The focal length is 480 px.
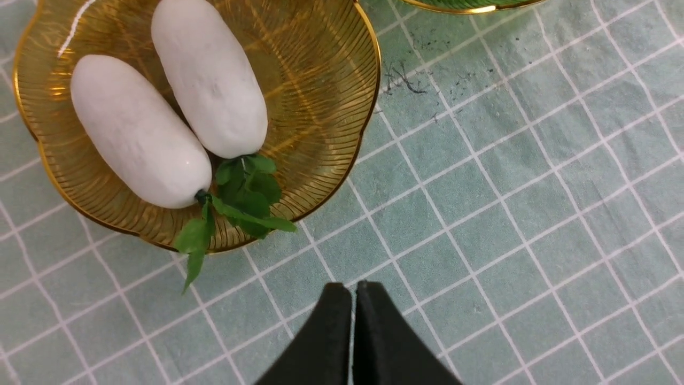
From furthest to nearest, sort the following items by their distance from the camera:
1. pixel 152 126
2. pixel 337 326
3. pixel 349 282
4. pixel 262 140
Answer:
pixel 349 282 → pixel 262 140 → pixel 152 126 → pixel 337 326

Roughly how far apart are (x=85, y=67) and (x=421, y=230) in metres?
0.263

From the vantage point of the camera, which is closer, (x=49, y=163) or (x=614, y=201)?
(x=49, y=163)

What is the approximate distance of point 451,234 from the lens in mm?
371

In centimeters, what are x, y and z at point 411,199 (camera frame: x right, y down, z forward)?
(5.2, 0.0, 37.2)

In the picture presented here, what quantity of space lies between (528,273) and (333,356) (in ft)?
1.062

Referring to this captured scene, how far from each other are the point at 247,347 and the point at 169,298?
0.227ft

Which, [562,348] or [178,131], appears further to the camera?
[562,348]

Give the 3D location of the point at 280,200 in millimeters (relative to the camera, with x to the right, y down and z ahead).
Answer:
(-47, 1, 358)

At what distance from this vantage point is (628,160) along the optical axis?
0.377 metres

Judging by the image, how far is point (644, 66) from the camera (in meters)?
0.381

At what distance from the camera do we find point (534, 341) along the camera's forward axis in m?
0.368

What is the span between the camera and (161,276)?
1.191 feet

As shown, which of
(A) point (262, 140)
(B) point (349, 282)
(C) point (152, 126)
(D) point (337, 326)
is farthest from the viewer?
(B) point (349, 282)

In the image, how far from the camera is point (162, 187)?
0.314 m

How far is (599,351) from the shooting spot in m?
0.369

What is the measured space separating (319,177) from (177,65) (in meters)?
0.122

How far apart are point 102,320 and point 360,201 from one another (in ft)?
0.694

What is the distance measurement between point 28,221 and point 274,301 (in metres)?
0.194

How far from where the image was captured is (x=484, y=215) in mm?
372

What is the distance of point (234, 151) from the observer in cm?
33.2

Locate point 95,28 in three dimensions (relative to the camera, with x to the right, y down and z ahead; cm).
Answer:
(-18.5, -12.7, 36.0)

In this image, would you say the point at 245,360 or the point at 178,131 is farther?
the point at 245,360
